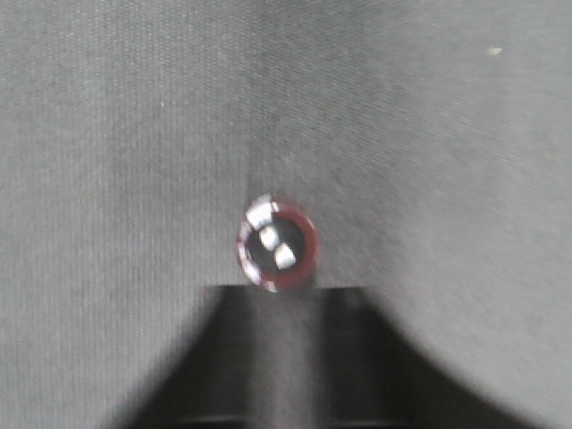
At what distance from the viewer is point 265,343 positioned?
0.171 meters

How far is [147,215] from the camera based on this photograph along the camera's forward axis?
7.02 inches

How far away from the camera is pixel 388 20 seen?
0.578ft

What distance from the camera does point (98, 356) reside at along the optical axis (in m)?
0.184

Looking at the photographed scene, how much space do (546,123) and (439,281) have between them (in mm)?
79

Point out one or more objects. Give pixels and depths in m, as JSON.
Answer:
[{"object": "capacitor", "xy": [278, 244], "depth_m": 0.150}]

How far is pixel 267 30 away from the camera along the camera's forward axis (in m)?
0.174

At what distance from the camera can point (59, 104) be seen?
0.174 m

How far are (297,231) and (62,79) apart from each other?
0.110 meters

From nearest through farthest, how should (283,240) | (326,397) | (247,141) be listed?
1. (326,397)
2. (283,240)
3. (247,141)

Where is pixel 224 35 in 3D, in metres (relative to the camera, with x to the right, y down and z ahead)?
(-0.024, -0.065, 0.174)

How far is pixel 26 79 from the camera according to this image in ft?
0.569

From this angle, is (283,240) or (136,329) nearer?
(283,240)

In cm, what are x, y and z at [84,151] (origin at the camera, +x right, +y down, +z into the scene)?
(-7.9, -1.9, 17.6)

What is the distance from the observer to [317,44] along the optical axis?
6.90 inches

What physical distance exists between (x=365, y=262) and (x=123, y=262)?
9.9cm

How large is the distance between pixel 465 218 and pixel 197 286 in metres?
0.114

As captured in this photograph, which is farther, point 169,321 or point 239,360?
point 169,321
